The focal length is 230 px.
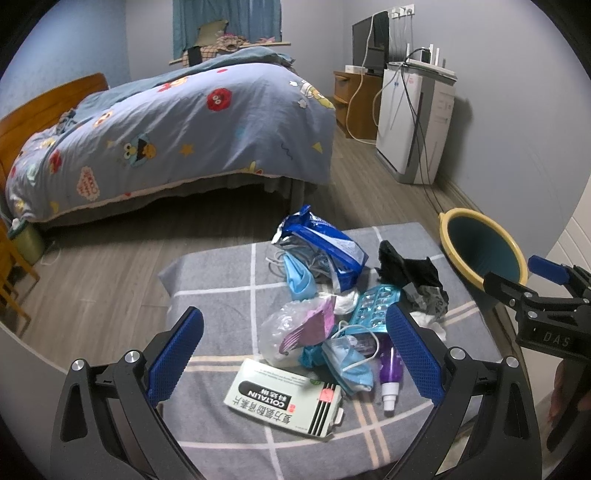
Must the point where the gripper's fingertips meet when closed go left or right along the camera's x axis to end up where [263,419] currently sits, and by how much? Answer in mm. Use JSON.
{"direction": "left", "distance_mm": 38}

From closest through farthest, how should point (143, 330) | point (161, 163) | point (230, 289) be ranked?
point (230, 289) < point (143, 330) < point (161, 163)

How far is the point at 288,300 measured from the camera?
347 millimetres

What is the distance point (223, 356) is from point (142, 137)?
28.36 inches

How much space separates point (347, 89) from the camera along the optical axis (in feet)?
4.226

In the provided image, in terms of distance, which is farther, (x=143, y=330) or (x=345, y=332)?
(x=143, y=330)

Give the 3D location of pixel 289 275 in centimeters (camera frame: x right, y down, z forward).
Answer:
(-1.0, 4.5, 32.6)

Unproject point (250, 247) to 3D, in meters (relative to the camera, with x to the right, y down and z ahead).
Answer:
(-0.086, 0.007, 0.422)

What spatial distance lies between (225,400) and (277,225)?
0.655 meters

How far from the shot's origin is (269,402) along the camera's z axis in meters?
0.219

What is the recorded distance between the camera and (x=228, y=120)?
0.579m

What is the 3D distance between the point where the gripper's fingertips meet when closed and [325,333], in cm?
11.3

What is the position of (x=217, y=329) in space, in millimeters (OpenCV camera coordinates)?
(-118, 127, 308)

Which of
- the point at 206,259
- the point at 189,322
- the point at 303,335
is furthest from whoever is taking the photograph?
the point at 206,259

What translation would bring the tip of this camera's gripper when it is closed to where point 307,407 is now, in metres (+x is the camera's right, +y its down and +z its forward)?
(0.014, 0.156, 0.085)

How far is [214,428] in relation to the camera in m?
0.201

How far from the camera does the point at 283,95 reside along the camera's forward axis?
553 millimetres

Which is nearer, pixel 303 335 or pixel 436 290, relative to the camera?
pixel 303 335

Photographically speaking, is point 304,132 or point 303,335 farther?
point 304,132

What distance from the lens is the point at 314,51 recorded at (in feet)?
7.089

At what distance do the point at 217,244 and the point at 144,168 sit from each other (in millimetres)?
384

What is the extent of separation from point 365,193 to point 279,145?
0.525 metres

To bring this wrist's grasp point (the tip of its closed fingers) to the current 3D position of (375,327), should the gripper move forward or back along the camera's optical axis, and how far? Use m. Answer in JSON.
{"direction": "forward", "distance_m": 0.130}

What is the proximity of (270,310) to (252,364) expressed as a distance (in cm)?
9.4

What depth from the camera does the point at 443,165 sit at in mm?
1004

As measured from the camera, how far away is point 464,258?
1.708ft

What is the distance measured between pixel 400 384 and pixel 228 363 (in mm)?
237
